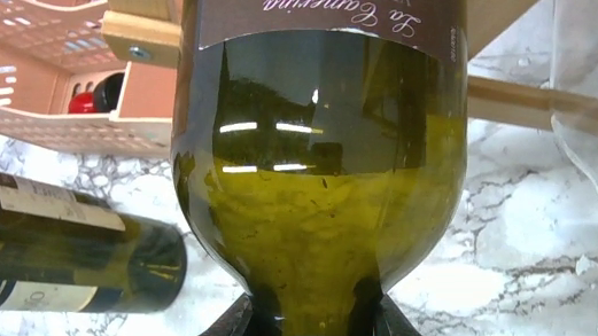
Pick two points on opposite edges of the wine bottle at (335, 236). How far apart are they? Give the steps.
Physical size ~ 5.6 cm
Edges: (196, 236), (441, 236)
Size in pixels = 441 - 196 = 245 px
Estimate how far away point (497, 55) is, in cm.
26.4
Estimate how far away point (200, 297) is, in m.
0.36
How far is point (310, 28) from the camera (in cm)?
9.7
